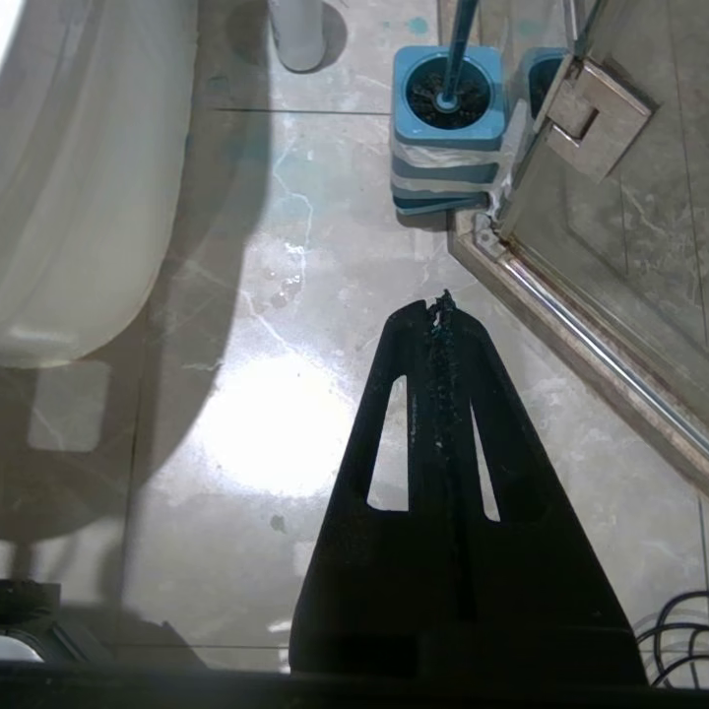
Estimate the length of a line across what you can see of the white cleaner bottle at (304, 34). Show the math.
True size ≈ 5.7 cm
Edge pixels: (274, 36), (323, 33)
Apparent size = √((323 − 274)² + (36 − 33)²) = 49 px
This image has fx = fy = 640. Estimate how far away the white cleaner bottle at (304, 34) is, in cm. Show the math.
Depth = focal length × true size ÷ apparent size = 640 × 5.7 ÷ 49 = 74.4 cm
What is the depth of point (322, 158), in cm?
74.7
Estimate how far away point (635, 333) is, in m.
0.610
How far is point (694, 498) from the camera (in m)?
0.639
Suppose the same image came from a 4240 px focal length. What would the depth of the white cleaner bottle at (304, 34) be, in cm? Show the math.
Depth = focal length × true size ÷ apparent size = 4240 × 5.7 ÷ 49 = 493.2 cm
